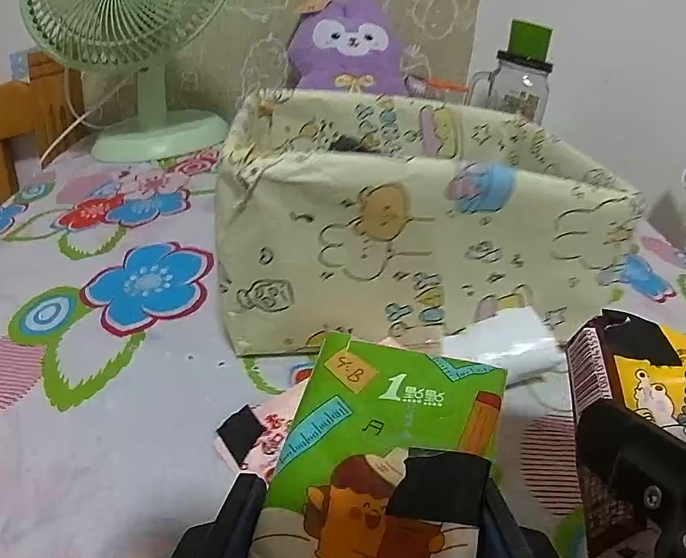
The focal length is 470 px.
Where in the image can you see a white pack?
[508, 343]

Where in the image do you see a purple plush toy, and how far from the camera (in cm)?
(347,44), 50.7 cm

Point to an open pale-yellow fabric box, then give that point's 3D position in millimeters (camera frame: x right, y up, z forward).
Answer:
(396, 231), at (21, 19, 182)

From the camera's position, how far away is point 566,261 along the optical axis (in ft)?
0.662

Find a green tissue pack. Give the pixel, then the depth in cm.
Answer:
(396, 410), 11.1 cm

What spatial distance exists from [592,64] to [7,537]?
857 millimetres

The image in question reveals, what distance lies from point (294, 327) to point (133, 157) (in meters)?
0.372

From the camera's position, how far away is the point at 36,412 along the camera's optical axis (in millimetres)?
177

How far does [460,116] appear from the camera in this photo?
1.008 feet

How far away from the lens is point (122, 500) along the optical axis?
0.146 m

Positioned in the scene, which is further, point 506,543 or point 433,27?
point 433,27

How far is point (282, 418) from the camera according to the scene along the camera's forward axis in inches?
6.94

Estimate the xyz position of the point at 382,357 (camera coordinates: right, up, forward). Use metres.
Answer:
(0.011, -0.021, 0.123)

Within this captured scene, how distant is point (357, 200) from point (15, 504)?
182 millimetres

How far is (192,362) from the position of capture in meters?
0.213

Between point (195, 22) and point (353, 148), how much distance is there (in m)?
0.245

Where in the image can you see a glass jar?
(516, 79)

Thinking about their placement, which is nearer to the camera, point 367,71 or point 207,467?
point 207,467

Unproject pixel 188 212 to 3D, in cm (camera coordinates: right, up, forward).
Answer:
(-12.2, 5.6, 35.4)

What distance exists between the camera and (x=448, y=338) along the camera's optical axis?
210 millimetres

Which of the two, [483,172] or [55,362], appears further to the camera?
[55,362]

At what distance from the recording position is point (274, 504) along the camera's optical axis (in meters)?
0.096
